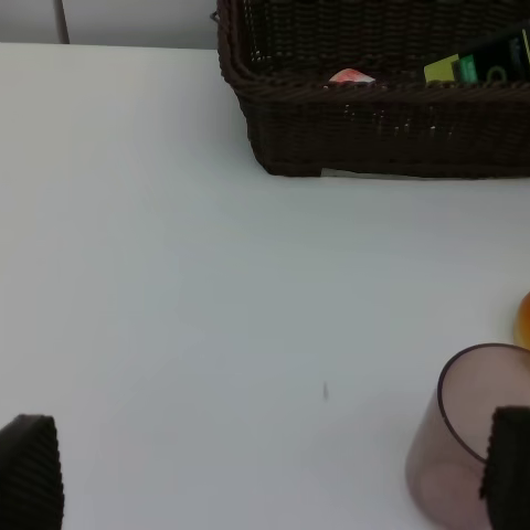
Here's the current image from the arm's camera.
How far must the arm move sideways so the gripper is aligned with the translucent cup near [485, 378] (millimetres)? right 113
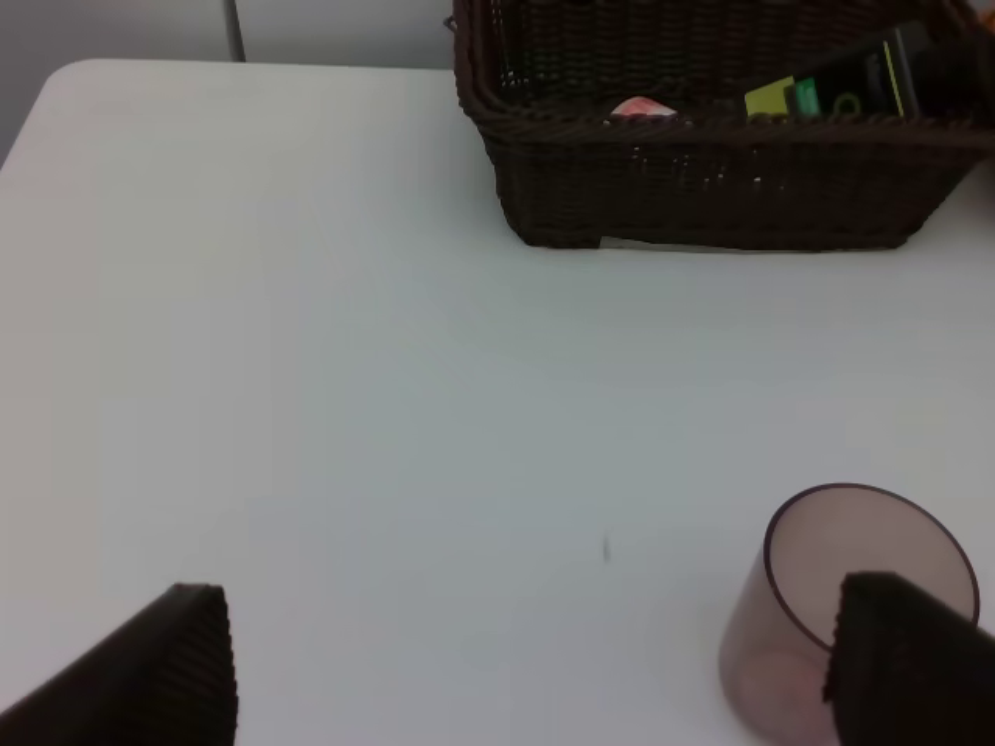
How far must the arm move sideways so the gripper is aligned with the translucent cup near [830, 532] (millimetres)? right 113
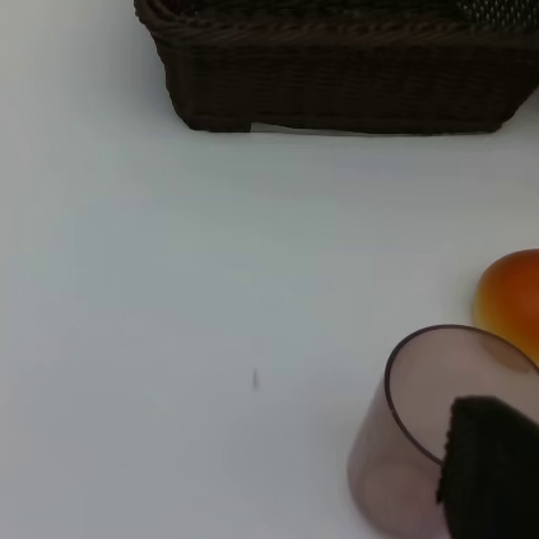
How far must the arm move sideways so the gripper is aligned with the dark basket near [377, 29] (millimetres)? right 121
